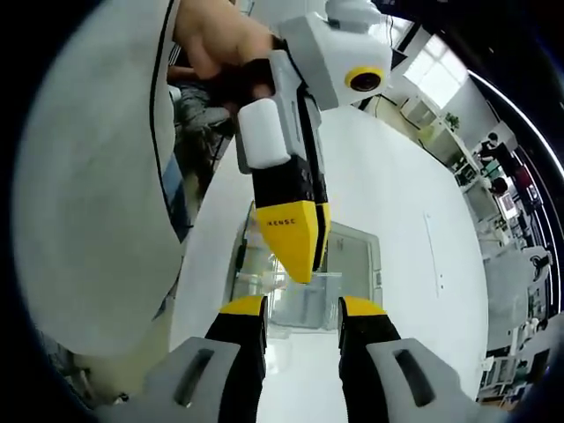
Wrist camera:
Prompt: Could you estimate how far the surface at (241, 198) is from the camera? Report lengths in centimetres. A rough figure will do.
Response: 30 centimetres

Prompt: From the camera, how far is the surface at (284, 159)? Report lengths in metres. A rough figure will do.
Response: 0.08 metres

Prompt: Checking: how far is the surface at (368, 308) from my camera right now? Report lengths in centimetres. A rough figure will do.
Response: 8 centimetres

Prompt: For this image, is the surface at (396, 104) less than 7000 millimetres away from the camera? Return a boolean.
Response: True

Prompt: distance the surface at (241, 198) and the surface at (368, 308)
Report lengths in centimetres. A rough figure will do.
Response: 27 centimetres

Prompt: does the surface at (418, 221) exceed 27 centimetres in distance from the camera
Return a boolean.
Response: True

